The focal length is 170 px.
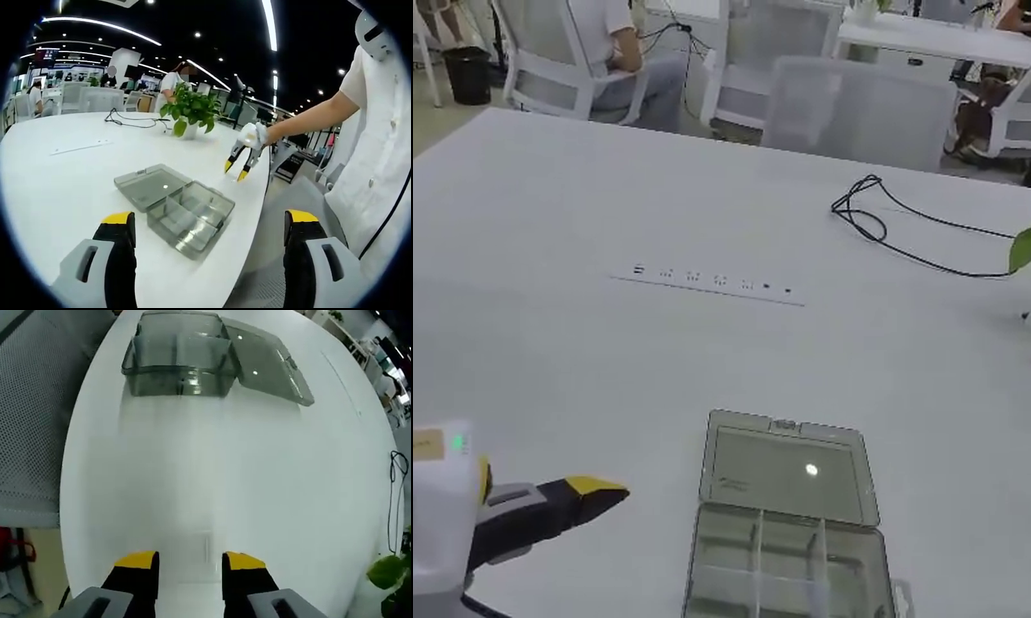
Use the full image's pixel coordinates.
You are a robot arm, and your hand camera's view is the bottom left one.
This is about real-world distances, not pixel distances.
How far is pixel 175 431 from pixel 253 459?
87mm

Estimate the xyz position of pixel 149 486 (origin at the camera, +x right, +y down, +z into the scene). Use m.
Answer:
(-0.052, 0.021, 0.146)

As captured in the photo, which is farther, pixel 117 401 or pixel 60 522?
pixel 117 401

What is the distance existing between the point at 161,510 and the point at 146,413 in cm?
10.2

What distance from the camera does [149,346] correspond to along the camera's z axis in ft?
0.630

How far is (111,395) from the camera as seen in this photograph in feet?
0.538

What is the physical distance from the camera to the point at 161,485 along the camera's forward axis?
14.8cm

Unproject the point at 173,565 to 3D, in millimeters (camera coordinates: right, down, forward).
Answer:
(-28, 93, 129)

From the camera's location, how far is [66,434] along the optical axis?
14.8cm

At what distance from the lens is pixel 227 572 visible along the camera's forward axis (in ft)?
0.256

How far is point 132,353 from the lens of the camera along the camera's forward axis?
0.142 meters

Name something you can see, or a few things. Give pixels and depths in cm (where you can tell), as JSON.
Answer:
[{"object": "mesh chair", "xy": [10, 421]}, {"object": "box", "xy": [178, 353], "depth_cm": 19.8}]

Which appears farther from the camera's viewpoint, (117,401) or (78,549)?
(117,401)

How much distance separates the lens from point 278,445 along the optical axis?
0.185 m

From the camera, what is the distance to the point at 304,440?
198 millimetres

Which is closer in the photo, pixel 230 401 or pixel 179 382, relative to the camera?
pixel 179 382

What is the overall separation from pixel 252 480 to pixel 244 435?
50mm

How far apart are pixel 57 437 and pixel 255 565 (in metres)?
0.232
